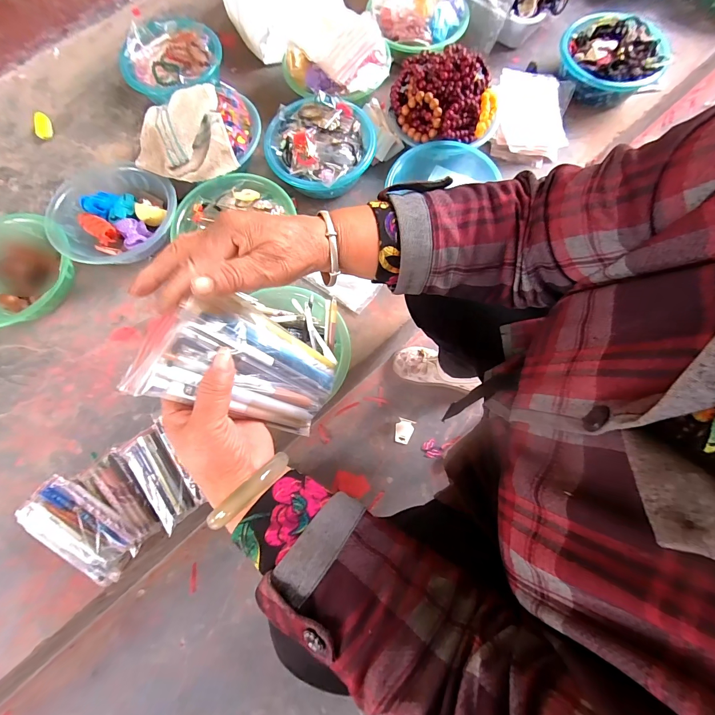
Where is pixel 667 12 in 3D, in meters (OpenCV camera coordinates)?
(0.811, -0.900, 0.859)

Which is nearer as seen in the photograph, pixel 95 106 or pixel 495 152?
pixel 495 152

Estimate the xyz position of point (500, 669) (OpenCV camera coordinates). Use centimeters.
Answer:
(8.4, 18.4, 19.4)

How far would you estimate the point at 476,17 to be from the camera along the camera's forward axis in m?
0.789

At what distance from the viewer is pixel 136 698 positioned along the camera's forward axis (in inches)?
25.88

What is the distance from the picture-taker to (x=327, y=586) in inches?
8.97

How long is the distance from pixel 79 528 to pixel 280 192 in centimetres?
66.8

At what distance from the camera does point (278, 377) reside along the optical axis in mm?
290

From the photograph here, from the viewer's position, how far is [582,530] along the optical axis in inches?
7.55

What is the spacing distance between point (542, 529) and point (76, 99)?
1.300m

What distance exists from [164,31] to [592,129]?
40.85 inches

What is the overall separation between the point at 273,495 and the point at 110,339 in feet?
1.929

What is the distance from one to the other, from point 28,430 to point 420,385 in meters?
0.798

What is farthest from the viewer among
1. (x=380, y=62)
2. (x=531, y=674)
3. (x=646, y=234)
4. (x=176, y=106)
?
(x=380, y=62)

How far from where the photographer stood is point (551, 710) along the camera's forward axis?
0.550ft

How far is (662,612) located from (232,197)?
74.9 cm

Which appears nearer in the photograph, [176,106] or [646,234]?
[646,234]

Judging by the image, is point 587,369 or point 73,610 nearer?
point 587,369

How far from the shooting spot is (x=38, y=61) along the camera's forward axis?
34.35 inches

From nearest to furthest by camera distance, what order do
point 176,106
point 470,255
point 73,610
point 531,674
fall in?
point 531,674 < point 470,255 < point 73,610 < point 176,106

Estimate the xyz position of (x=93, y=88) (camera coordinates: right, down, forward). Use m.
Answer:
(-0.669, -0.682, 0.835)

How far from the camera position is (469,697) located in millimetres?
198

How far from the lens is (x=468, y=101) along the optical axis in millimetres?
644
